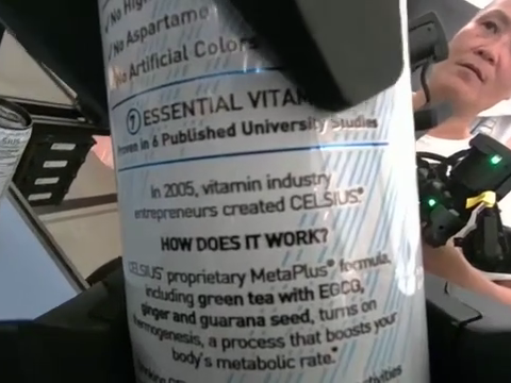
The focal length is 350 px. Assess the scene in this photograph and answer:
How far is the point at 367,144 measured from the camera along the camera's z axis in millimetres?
54

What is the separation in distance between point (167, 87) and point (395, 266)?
0.04 metres

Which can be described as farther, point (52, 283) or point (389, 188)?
point (52, 283)

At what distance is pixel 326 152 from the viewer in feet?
0.17

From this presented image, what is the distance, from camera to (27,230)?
0.42 meters

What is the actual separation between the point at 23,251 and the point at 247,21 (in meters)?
0.46

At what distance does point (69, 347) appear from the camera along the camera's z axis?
39 millimetres

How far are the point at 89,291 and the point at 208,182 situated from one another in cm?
3.8

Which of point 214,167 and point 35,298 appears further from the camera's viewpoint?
point 35,298

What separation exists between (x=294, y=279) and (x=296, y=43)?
0.109 feet

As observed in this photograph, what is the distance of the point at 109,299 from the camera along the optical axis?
65 millimetres

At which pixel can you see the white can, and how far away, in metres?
(261, 214), 0.050 metres

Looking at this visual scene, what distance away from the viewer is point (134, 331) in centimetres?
5.8

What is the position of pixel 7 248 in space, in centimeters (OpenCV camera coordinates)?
(-29.3, 6.7, 38.4)

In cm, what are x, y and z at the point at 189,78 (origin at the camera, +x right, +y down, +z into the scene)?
(-0.9, -1.6, 4.9)

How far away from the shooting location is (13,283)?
0.36m

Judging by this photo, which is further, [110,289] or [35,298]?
[35,298]

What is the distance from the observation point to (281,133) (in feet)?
0.16
